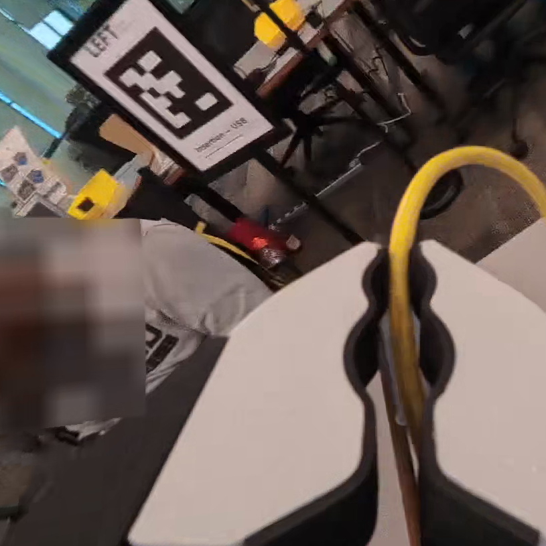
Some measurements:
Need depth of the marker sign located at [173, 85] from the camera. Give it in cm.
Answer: approx. 95.1 cm
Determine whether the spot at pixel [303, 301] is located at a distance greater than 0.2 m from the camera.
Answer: no
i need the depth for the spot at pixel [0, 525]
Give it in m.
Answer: approx. 3.957 m
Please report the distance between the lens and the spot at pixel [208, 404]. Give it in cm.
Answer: approx. 8.5 cm
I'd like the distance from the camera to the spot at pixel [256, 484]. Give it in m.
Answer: approx. 0.071 m
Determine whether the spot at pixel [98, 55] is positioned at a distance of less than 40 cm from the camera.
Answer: no
